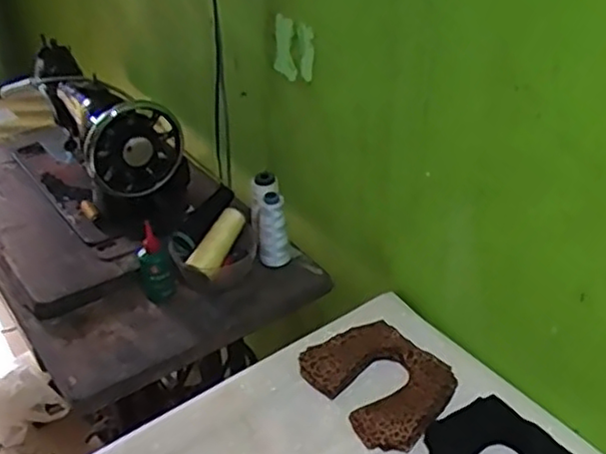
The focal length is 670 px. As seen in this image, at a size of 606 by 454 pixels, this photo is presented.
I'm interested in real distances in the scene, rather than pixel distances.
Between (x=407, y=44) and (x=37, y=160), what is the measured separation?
29.82 inches

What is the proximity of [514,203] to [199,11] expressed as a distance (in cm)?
80.2

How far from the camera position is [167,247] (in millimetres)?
937

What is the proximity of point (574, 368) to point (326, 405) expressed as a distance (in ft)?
0.906

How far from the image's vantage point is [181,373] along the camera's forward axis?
4.086 ft

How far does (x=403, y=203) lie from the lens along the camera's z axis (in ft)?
2.809

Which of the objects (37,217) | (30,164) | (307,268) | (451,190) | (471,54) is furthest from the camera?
(30,164)

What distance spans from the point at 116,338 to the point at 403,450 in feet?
1.338

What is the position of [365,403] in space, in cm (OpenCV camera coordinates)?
(7.2, 20.3, 76.1)

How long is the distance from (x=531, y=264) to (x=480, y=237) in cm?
7.5

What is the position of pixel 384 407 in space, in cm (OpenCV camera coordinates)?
(9.3, 20.6, 75.4)

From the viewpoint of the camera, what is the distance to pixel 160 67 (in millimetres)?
1420

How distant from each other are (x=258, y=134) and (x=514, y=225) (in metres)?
0.494

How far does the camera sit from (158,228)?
3.419 ft

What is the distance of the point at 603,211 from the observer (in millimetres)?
603

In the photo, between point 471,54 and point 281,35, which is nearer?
point 471,54

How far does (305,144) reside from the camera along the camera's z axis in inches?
38.98

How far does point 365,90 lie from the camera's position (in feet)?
2.748

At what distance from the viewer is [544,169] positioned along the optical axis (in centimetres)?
64.3

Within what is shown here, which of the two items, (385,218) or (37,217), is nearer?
(385,218)

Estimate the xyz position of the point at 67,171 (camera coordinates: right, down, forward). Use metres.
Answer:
(-0.413, -0.096, 1.200)

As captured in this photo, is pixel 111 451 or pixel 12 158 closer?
pixel 111 451

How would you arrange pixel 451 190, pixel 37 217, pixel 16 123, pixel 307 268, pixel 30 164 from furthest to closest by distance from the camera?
1. pixel 16 123
2. pixel 30 164
3. pixel 37 217
4. pixel 307 268
5. pixel 451 190
